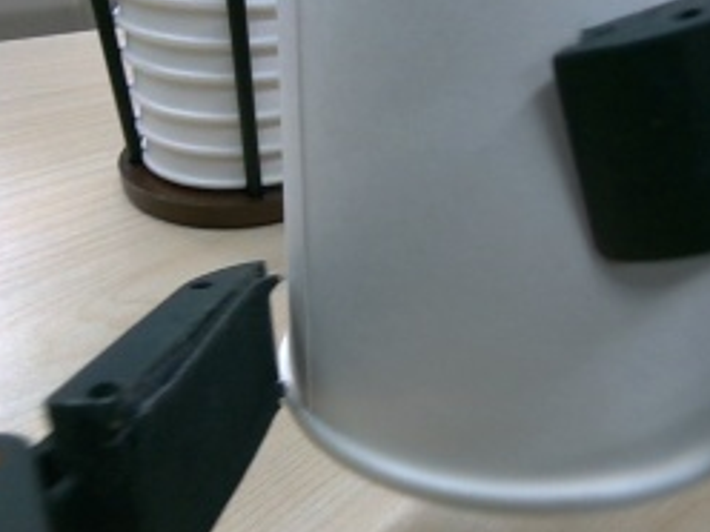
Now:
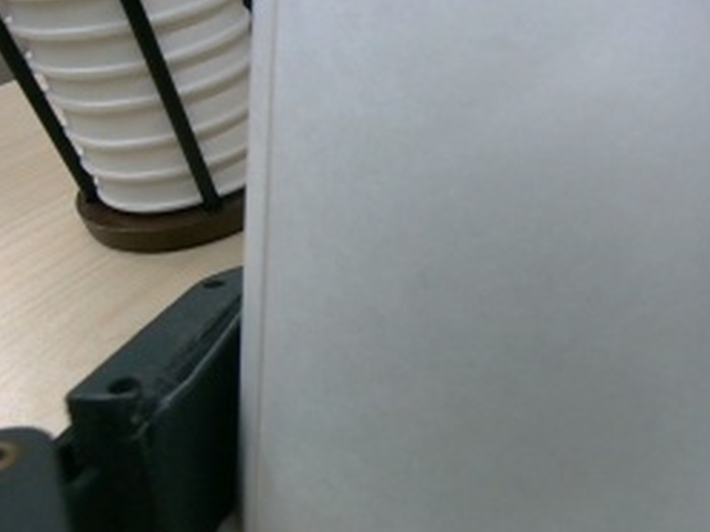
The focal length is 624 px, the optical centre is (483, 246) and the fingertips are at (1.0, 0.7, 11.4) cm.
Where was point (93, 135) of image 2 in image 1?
[156, 99]
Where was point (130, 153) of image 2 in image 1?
[188, 124]
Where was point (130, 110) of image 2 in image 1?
[201, 83]
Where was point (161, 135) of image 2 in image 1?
[225, 114]
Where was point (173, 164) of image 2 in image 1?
[228, 144]
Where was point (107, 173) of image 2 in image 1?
[158, 138]
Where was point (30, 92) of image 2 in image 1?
[106, 46]
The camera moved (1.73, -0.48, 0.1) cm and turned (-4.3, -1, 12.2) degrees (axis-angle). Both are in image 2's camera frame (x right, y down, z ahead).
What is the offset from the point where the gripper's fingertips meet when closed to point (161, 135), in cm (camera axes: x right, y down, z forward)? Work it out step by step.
Match in image 1: (225, 114)
Lens distortion: small
Without the rotation = (225, 114) rotated by (4.3, 1, -12.2) degrees = (207, 123)
Shift in x = 207 − 161 = 46 px
Pixels from centre = 207 − 483 = -276 px
Depth = (focal length × move right − pixels from centre × move ahead) ÷ shift = (624 × 1.73 − (-276) × 0.1) ÷ 46 = (1079.52 − (-27.6)) ÷ 46 = 1107.12 ÷ 46 = 24.1 cm
Right of the camera ≈ -12.6 cm
Down from the camera ≈ -4.3 cm
Offset = (right, down, depth) − fingertips = (-12.6, -4.3, 24.1) − (1.0, 0.7, 11.4) = (-13.6, -5.0, 12.7) cm
Is that point where the fingertips would close? no
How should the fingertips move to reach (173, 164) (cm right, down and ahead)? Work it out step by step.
Match in image 1: (228, 144)
Lens distortion: small
Without the rotation = (228, 144) rotated by (4.3, 1, -12.2) degrees = (217, 152)
Shift in x = 217 − 173 = 44 px
Pixels from centre = 217 − 483 = -266 px
Depth = (focal length × move right − pixels from centre × move ahead) ÷ shift = (624 × 1.73 − (-266) × 0.1) ÷ 44 = (1079.52 − (-26.6)) ÷ 44 = 1106.12 ÷ 44 = 25.1 cm
Right of the camera ≈ -12.6 cm
Down from the camera ≈ -3.4 cm
Offset = (right, down, depth) − fingertips = (-12.6, -3.4, 25.1) − (1.0, 0.7, 11.4) = (-13.6, -4.1, 13.7) cm
Is that point where the fingertips would close? no
